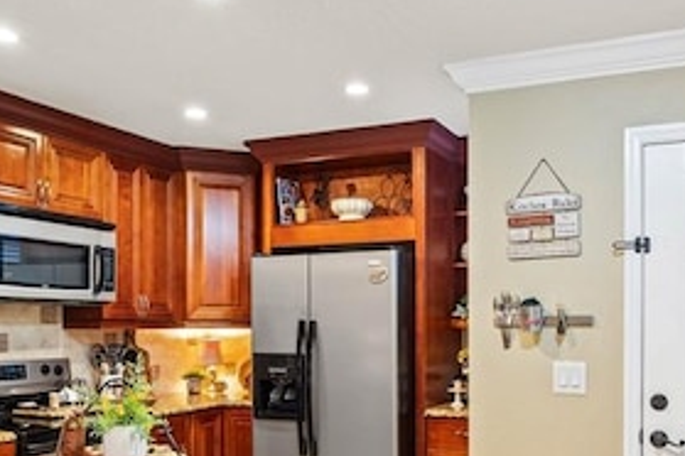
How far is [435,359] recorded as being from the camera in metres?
3.97

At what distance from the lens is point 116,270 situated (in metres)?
4.13

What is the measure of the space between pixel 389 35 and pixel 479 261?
3.05 ft

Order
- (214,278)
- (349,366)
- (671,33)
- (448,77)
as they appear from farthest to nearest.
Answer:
(214,278) → (349,366) → (448,77) → (671,33)

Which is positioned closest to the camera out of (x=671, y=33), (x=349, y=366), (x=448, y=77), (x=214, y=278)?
(x=671, y=33)

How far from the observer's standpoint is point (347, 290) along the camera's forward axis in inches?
152

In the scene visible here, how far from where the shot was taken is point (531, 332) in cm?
284

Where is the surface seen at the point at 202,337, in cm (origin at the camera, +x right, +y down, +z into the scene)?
(-90, 73, 495)

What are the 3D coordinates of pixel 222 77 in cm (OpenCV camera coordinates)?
(-48, -61, 325)

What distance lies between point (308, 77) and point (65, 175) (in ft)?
4.83

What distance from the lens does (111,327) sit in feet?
13.8

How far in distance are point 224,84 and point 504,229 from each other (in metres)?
1.35

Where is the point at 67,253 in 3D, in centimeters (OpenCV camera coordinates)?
(-133, 14, 381)

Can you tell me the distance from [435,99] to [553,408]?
1.52m

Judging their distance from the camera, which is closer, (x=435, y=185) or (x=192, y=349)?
(x=435, y=185)

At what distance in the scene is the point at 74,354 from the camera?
4.27m

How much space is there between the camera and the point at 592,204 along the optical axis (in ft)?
9.13

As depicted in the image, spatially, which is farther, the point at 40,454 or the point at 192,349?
the point at 192,349

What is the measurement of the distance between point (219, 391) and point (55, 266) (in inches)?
57.2

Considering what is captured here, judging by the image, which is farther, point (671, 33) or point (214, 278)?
point (214, 278)

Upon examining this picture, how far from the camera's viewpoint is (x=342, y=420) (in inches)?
149

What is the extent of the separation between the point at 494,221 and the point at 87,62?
1719mm

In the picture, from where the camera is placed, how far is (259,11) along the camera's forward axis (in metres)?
2.57
